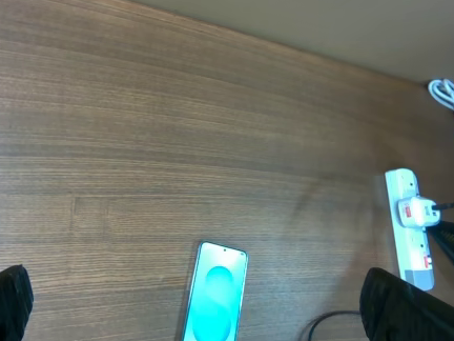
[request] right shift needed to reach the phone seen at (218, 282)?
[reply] yes
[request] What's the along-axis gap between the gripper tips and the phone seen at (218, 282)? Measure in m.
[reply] about 0.243 meters
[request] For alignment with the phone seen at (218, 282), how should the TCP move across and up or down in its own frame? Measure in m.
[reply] 0.021 meters right, then 0.245 meters down
